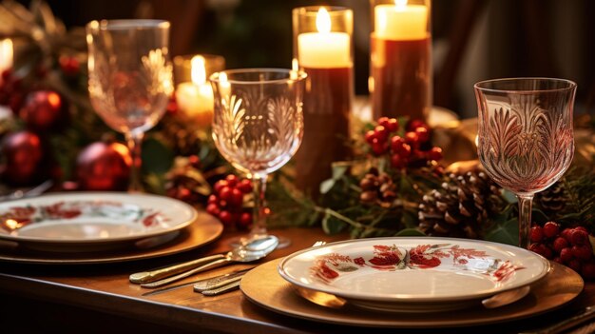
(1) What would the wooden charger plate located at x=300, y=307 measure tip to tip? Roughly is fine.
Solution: around 29 centimeters
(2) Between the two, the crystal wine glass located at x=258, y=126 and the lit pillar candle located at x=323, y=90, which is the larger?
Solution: the lit pillar candle
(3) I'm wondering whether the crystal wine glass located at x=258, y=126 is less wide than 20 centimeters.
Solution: yes
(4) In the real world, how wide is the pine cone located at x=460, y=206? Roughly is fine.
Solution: around 7 centimeters
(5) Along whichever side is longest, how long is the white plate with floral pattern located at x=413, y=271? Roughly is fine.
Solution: around 25 centimeters
